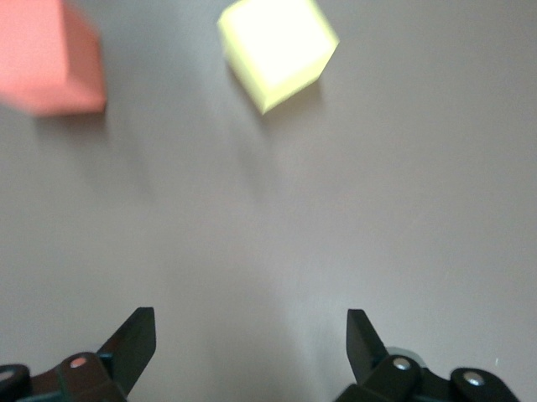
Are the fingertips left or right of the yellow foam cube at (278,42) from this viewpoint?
left
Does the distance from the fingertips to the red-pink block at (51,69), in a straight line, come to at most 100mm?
no
